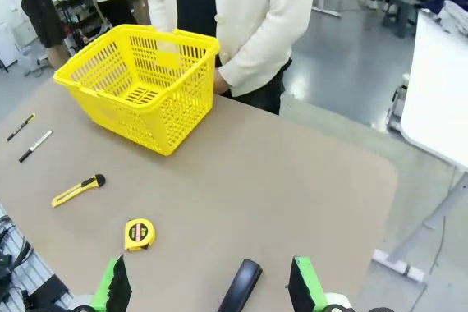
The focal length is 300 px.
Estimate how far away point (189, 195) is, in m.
0.605
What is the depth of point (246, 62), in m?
0.713
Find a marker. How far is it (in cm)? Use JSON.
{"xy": [45, 136], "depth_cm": 79.8}
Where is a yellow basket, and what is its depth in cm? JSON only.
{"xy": [142, 80], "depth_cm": 84.2}
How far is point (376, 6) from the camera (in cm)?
283.7
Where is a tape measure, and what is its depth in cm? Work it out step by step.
Position in the image: (140, 233)
Opposite edges: (140, 218), (140, 249)
Size in pixels = 249 - 218 = 31 px
Actual size ≈ 6.0 cm
Distance from the camera = focal length * actual size / size in pixels = 300 * 6.0 / 31 = 58.1 cm
